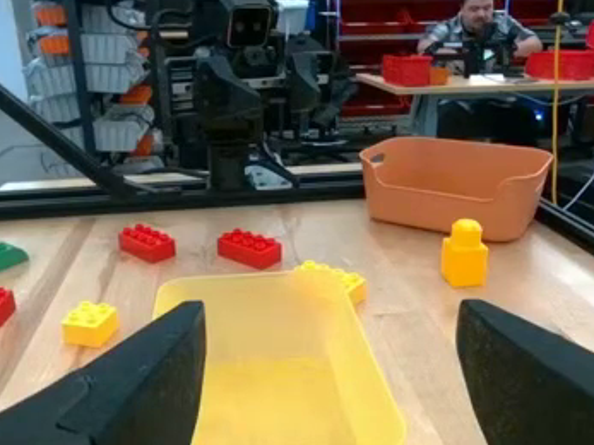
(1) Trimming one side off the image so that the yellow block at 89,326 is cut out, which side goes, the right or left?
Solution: Left
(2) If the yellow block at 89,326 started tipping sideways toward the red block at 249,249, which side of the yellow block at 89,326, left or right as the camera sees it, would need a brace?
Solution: Right
